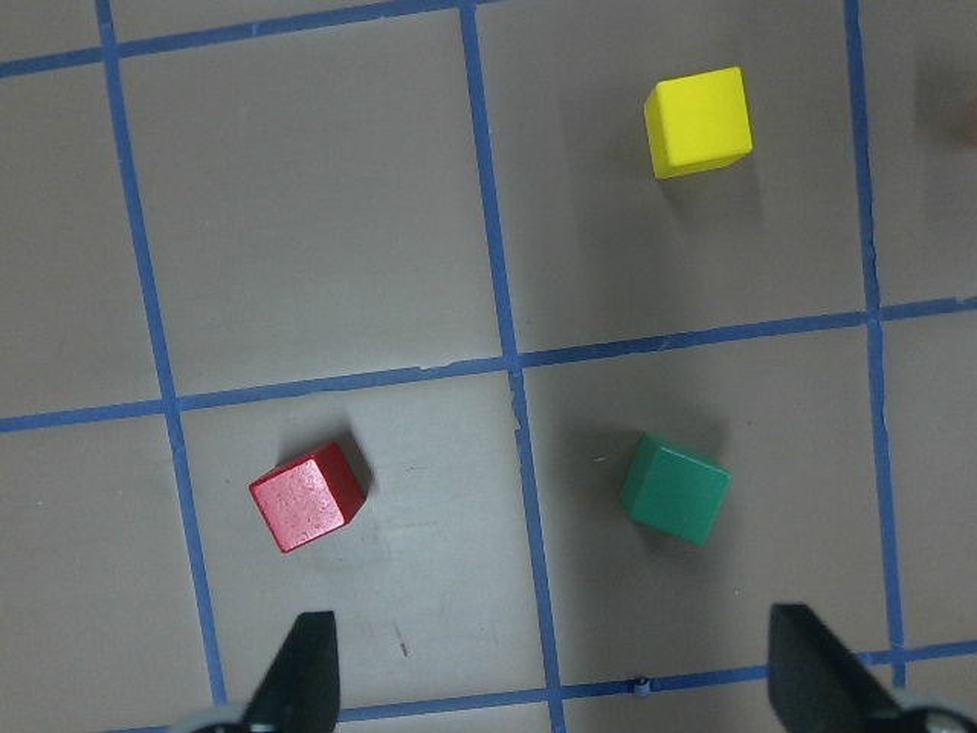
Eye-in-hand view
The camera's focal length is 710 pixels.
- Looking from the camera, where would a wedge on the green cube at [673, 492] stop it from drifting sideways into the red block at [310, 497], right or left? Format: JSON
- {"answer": "left"}
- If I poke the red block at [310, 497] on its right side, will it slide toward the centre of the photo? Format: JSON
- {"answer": "no"}
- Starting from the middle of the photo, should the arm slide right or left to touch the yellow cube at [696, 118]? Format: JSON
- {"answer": "right"}
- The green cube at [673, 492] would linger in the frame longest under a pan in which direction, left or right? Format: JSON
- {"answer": "right"}
